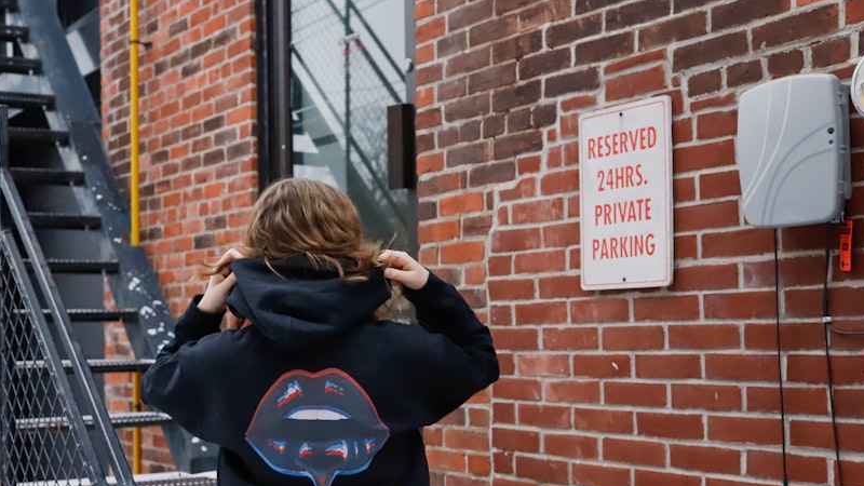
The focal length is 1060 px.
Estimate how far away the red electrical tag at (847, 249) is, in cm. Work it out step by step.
Opposite edges: (846, 219), (845, 272)
Actual size ≈ 12.6 cm
Size in the image = sqrt((846 - 845)^2 + (272 - 219)^2) = 53 px
Depth = focal length * actual size / size in the image = 1060 * 12.6 / 53 = 252.0 cm
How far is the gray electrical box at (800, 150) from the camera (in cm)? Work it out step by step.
Opposite edges: (792, 75), (792, 226)
Actual size ≈ 35.6 cm
Size in the image = 226 - 75 = 151 px
Depth = focal length * actual size / size in the image = 1060 * 35.6 / 151 = 249.9 cm
